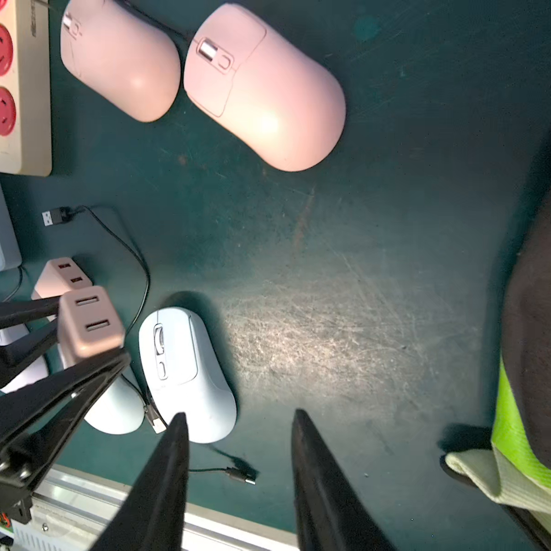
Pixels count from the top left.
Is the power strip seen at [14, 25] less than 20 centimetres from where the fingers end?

no

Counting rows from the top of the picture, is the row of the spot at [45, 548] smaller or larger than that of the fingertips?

larger

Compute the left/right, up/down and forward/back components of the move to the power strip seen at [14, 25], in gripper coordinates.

left 18.1 centimetres, up 13.4 centimetres, forward 23.4 centimetres

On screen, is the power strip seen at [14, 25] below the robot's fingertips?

no

